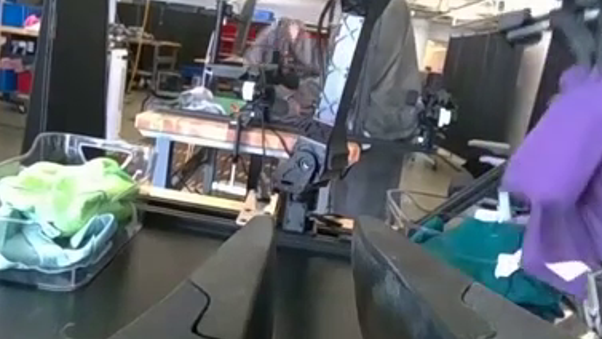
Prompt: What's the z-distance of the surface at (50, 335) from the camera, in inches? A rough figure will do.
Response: 17 in.

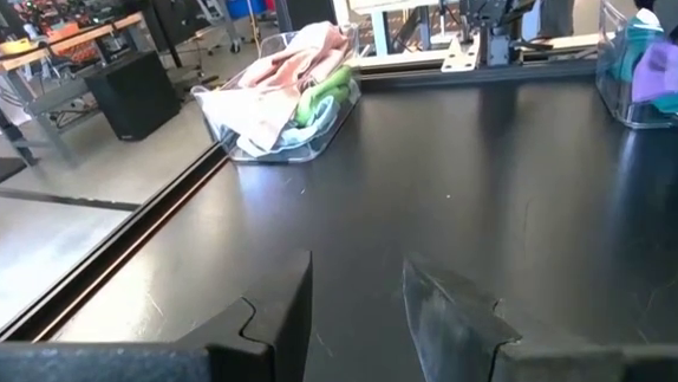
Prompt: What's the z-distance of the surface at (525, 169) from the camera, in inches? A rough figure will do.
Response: 16 in.

